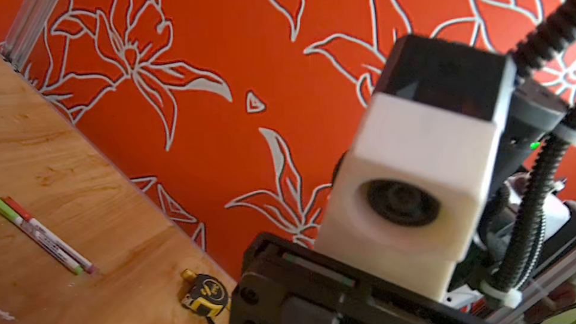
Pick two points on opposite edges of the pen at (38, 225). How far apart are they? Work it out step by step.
Physical span ≈ 14.1 cm
Edge pixels: (6, 198), (94, 271)
Apparent span = √((94 - 6)² + (271 - 198)²) = 114 px
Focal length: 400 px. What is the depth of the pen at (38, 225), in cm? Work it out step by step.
Distance from the camera = focal length · physical span / apparent span = 400 · 14.1 / 114 = 49.5 cm
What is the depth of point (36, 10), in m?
0.792
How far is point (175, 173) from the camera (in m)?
0.839
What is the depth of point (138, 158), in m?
0.848
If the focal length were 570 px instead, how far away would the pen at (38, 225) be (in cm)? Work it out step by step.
Distance from the camera = focal length · physical span / apparent span = 570 · 14.1 / 114 = 70.5 cm
